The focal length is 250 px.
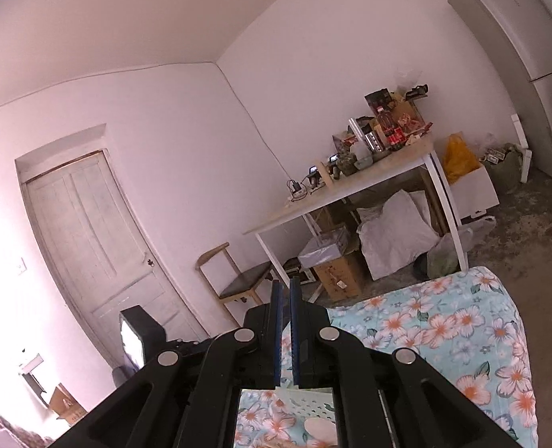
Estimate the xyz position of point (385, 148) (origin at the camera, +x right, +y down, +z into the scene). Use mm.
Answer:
(660, -464, 1339)

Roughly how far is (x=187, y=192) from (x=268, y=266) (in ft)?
3.17

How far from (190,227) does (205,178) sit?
1.692 ft

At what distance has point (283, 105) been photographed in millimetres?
2500

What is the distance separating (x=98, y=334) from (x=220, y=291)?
1083 millimetres

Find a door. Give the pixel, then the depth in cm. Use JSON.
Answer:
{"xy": [99, 243], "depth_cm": 157.9}

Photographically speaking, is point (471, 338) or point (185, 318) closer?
point (471, 338)

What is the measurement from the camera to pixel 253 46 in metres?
2.37

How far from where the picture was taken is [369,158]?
4.227 ft

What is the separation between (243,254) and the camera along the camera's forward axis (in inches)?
87.32

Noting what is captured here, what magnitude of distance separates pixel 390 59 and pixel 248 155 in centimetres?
179.4

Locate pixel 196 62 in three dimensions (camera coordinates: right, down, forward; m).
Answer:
(-1.030, -2.071, 2.538)

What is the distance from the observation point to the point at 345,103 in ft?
6.86

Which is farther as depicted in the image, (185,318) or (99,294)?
(185,318)

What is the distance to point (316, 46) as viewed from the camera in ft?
6.52

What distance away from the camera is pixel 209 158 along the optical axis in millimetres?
2315

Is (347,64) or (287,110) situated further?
(287,110)

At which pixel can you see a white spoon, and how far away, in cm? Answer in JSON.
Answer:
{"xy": [319, 429], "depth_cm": 27.5}

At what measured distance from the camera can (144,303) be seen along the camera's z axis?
66.89 inches
